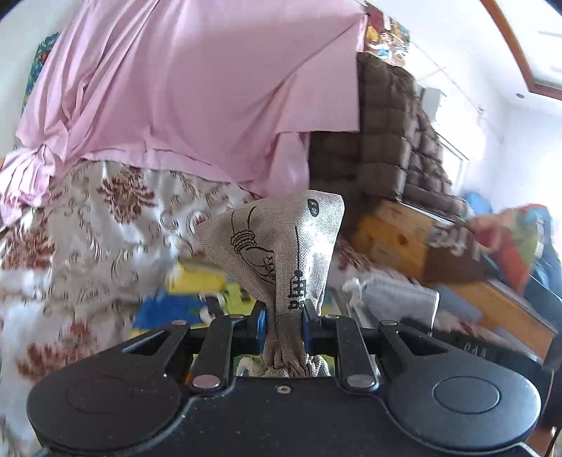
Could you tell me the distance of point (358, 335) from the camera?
0.087 m

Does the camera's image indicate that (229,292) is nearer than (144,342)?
No

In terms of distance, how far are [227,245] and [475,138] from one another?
2163 mm

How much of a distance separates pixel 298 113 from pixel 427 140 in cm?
47.3

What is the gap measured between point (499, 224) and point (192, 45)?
43.71 inches

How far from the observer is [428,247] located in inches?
22.66

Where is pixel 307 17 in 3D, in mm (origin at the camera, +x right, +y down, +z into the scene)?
(102, -1012, 855)

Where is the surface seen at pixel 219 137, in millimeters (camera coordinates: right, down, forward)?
(-242, -391, 897)

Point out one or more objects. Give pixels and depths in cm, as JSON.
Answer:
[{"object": "floral bedspread", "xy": [91, 225], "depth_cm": 44.2}, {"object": "grey linen pouch", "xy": [281, 246], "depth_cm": 13.8}]

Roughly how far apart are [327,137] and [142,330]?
2.346 feet

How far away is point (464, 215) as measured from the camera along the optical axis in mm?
770

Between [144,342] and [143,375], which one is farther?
[144,342]

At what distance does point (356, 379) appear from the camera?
6.1cm

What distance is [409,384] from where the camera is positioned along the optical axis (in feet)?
0.182

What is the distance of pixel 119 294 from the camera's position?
0.399 metres

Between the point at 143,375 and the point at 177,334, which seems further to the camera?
the point at 177,334

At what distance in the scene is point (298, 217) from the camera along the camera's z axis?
0.143 metres

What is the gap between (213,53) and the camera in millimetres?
777
